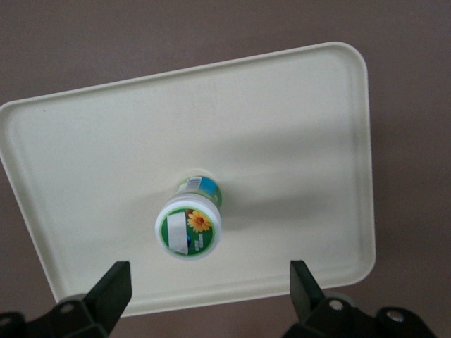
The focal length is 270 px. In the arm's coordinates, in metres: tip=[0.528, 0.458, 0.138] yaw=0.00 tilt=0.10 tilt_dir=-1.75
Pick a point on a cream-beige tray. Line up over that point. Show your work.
Cream-beige tray: pixel (296, 127)
Where the gripper would land: (218, 215)
Error right in the picture: about 0.079 m
Error up in the picture: about 0.063 m
Picture right, in the arm's axes = (cos(yaw), sin(yaw)) = (cos(0.00), sin(0.00)) = (1.000, 0.000)
Picture up, in the arm's axes = (-sin(yaw), cos(yaw)) = (0.000, 1.000)
Move = error right * picture right + error up * picture up = 0.079 * (1.000, 0.000) + 0.063 * (0.000, 1.000) = (0.079, 0.063) m
Target = tip + move = (0.528, 0.458) + (0.079, 0.063) = (0.607, 0.521) m
Length of the move = sqrt(0.079^2 + 0.063^2) = 0.101 m
Lined up to begin with (within 0.02 m)? 0.101 >= 0.02, so no
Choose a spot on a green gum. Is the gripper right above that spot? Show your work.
Green gum: pixel (189, 222)
Where the gripper would land: (218, 215)
Error right in the picture: about -0.024 m
Error up in the picture: about -0.005 m
Picture right, in the arm's axes = (cos(yaw), sin(yaw)) = (cos(0.00), sin(0.00)) = (1.000, 0.000)
Picture up, in the arm's axes = (-sin(yaw), cos(yaw)) = (0.000, 1.000)
Move = error right * picture right + error up * picture up = -0.024 * (1.000, 0.000) + (-0.005) * (0.000, 1.000) = (-0.024, -0.005) m
Target = tip + move = (0.528, 0.458) + (-0.024, -0.005) = (0.504, 0.453) m
Length of the move = sqrt((-0.024)^2 + (-0.005)^2) = 0.025 m
Lined up (within 0.02 m)? 0.025 >= 0.02, so no
